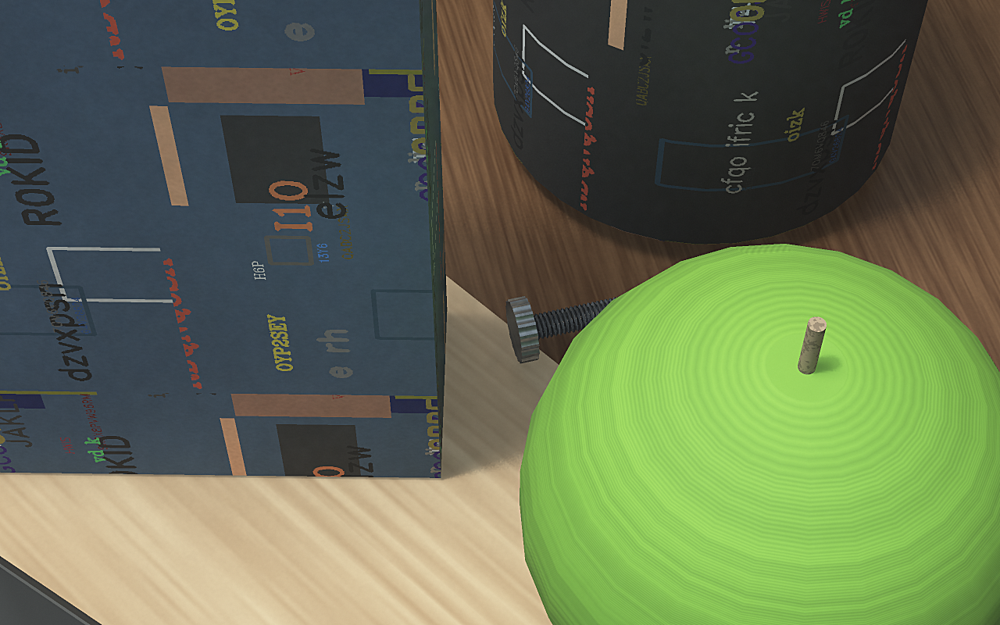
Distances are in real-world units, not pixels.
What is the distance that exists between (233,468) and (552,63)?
92mm

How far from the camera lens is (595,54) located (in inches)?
12.52

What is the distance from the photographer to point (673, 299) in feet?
0.88

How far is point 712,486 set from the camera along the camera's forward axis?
24.7cm

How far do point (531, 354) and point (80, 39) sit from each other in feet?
0.40

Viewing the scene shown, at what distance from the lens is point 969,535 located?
9.86 inches

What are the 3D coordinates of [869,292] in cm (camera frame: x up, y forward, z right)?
(0.3, 26.5, 5.3)

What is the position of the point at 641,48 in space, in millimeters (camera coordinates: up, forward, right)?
(45, 311, 24)

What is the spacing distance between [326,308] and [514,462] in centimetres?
6.0

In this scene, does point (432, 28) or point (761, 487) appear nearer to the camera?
point (761, 487)

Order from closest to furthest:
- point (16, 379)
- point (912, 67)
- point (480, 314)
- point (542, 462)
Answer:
1. point (542, 462)
2. point (16, 379)
3. point (480, 314)
4. point (912, 67)

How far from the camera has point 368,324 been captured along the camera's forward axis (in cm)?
28.7

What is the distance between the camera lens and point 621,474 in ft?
0.83

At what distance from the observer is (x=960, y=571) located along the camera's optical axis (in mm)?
250

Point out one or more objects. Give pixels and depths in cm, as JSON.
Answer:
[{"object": "bolt", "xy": [544, 324], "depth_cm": 33.6}]

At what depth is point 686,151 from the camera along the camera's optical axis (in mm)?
329

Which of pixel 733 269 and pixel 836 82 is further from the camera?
pixel 836 82

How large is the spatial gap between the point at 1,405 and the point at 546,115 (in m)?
0.11
